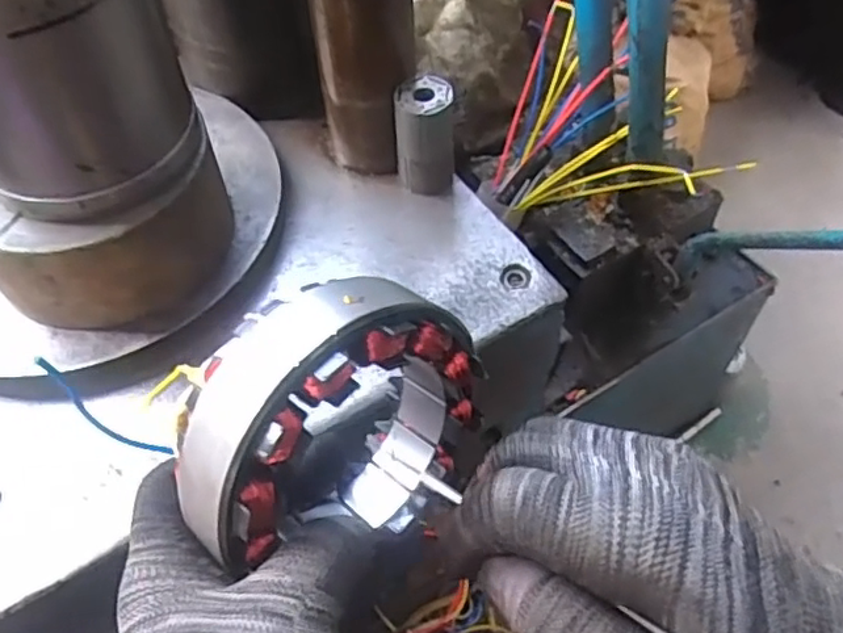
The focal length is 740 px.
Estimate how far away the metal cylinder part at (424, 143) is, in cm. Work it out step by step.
Edge pixels: (425, 74), (425, 195)
Physical span ≈ 8.2 cm
Span in the image = 195 - 74 = 121 px
Distance from the camera = focal length · physical span / span in the image = 740 · 8.2 / 121 = 50.1 cm
